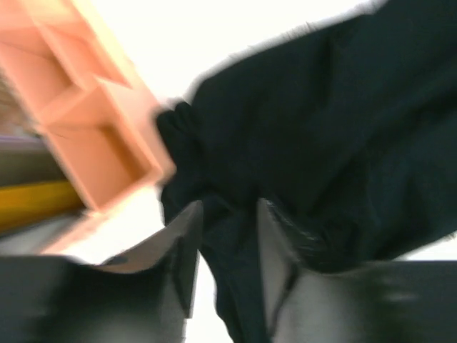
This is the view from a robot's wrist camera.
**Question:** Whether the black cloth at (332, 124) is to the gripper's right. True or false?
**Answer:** True.

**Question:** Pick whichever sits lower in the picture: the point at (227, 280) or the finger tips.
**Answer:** The point at (227, 280).

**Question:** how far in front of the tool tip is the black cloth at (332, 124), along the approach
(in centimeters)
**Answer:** 11.0

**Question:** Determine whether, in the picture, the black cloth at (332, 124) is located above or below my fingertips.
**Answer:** Above.

